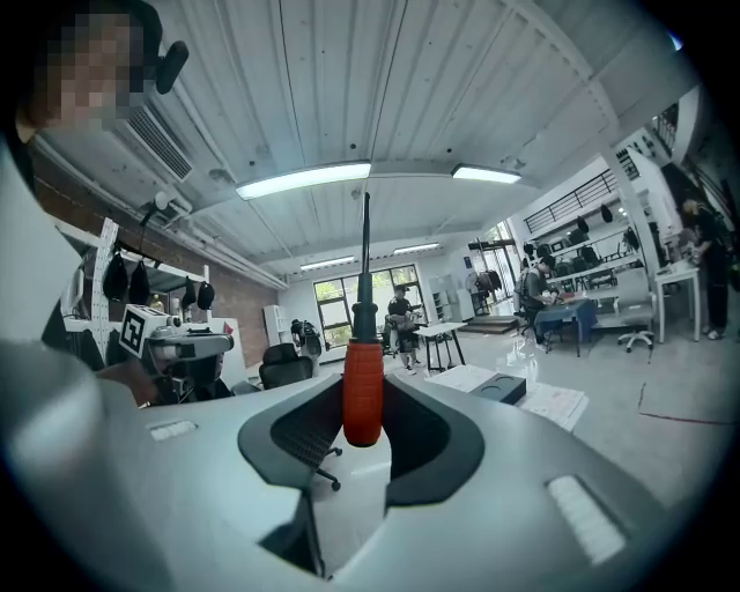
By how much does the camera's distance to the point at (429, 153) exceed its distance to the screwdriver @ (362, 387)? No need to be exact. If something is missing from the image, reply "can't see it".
Approx. 5ft.
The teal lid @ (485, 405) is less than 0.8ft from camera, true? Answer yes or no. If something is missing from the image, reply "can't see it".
can't see it
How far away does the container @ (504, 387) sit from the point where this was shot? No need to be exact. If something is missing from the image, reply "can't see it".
Approx. 2ft.
